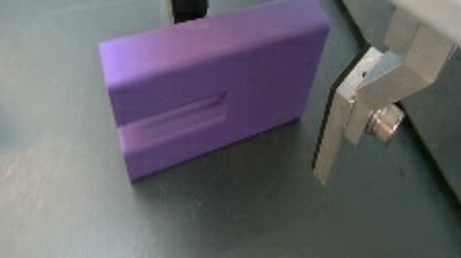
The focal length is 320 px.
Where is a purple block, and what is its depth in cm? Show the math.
Location: (185, 91)
Opposite edges: (112, 112), (317, 61)
Apparent span = sqrt((317 - 112)**2 + (112 - 61)**2) = 211 px
Real span ~ 9.7 cm
Depth = focal length * real span / apparent span = 320 * 9.7 / 211 = 14.7 cm
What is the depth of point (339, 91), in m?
0.11
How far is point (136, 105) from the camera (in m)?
0.13
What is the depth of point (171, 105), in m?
0.14
